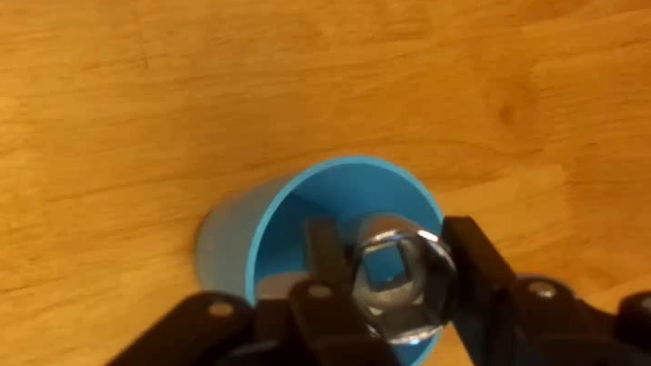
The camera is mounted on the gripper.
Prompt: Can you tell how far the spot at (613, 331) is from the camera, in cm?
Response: 12.8 cm

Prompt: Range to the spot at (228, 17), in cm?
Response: 28.4 cm

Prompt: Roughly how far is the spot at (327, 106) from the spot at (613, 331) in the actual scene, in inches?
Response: 7.7 in

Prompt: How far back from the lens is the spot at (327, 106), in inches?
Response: 12.1 in

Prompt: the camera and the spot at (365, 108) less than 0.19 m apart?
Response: No

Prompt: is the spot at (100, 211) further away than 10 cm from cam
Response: Yes

